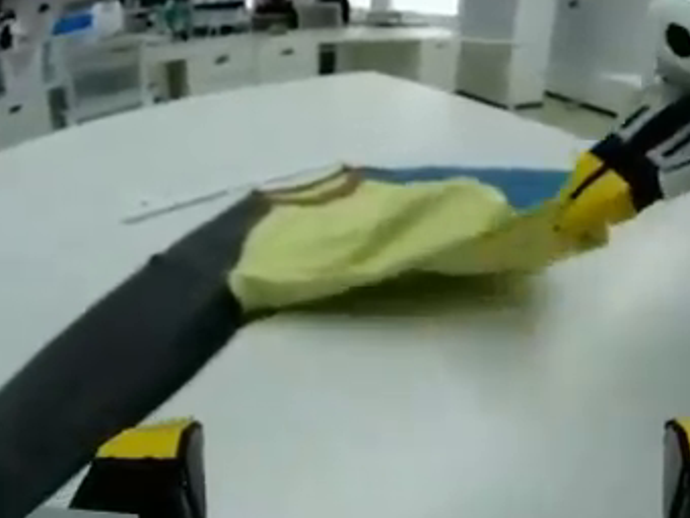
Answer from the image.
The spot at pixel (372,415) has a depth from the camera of 22.9 cm.
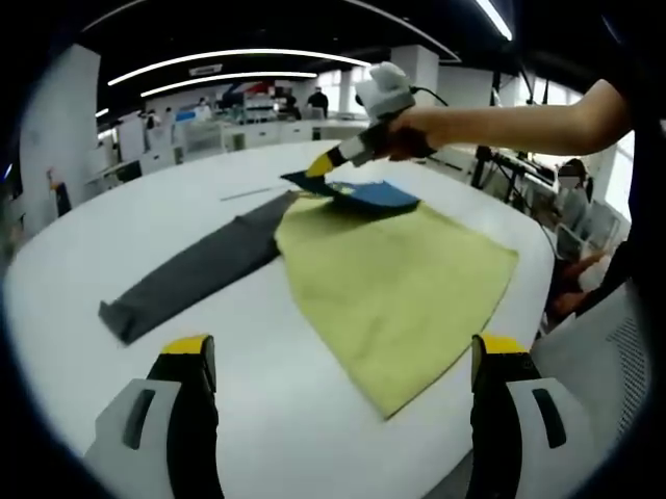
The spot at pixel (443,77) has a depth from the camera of 347.2 cm.
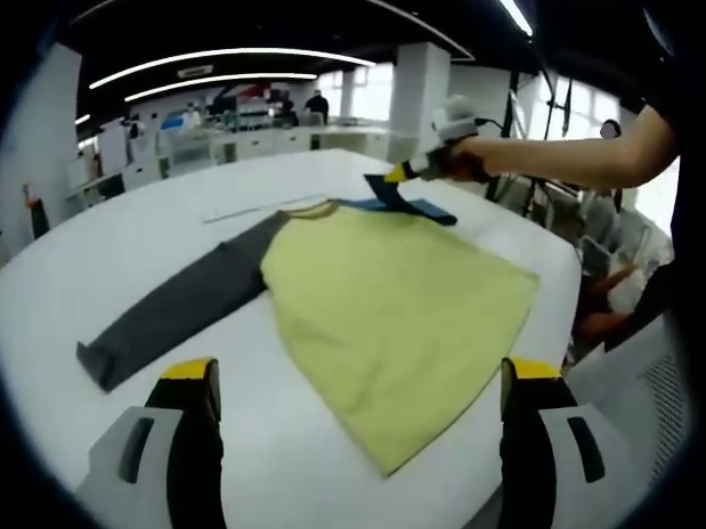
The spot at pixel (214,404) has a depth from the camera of 7.5 cm.
